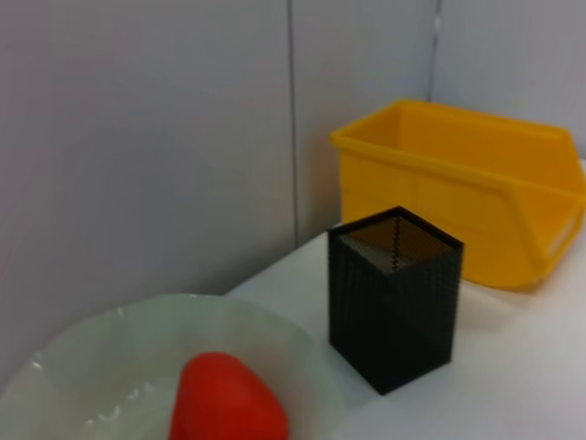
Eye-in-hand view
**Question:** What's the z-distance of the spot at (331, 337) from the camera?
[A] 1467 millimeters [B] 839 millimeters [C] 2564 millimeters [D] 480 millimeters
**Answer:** D

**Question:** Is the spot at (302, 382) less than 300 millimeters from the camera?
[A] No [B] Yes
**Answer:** A

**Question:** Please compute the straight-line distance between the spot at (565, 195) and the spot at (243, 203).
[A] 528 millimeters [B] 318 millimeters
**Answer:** B

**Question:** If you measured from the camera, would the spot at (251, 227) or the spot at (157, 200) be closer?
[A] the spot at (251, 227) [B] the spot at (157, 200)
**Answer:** B

